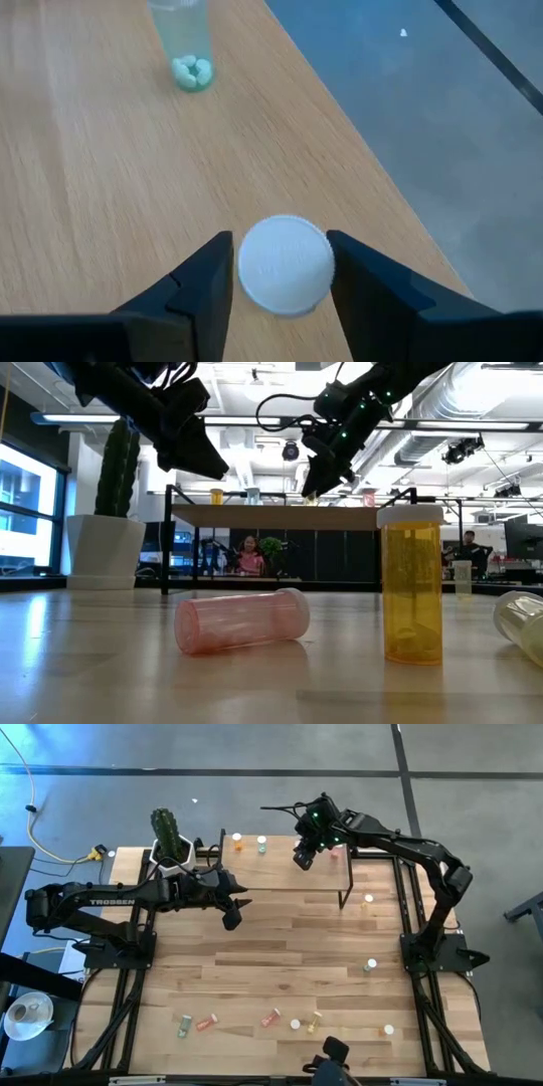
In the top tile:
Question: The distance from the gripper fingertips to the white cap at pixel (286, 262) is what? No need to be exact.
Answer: 0.02m

